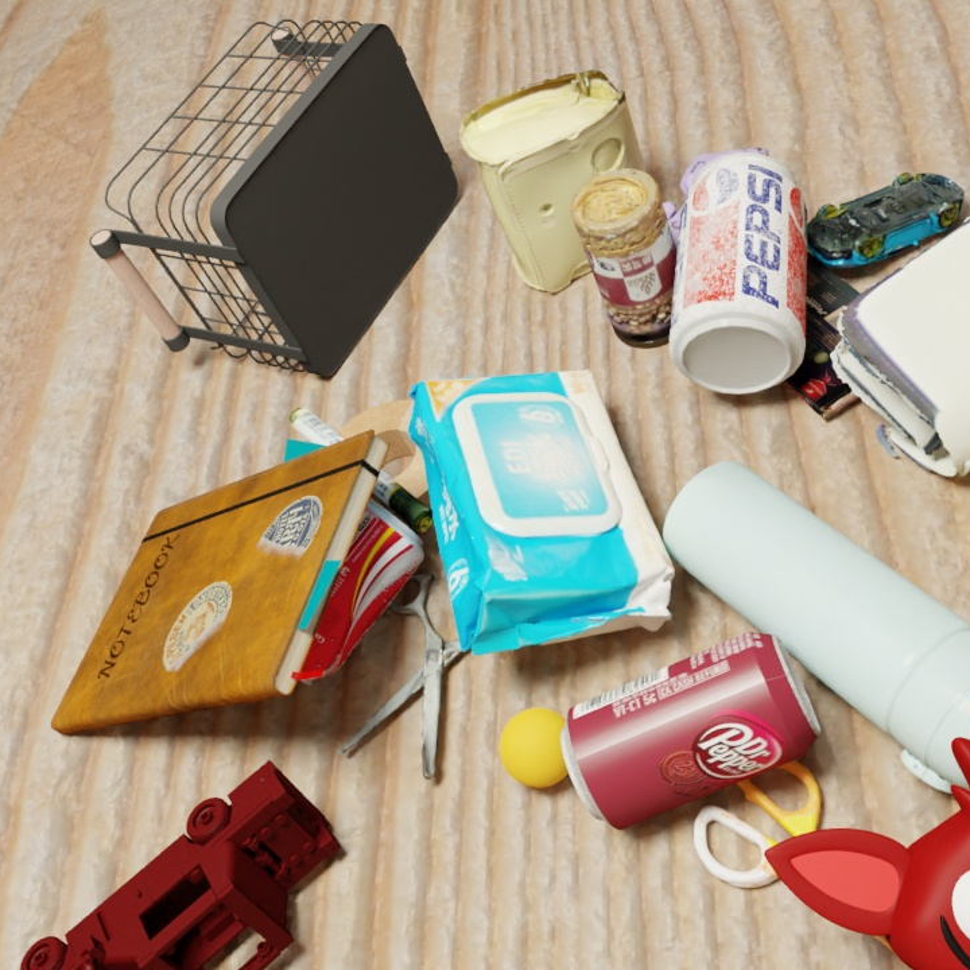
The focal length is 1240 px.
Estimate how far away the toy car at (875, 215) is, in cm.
78.9
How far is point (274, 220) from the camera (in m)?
0.83
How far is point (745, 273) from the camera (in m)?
0.71
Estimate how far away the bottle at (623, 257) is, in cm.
78.6
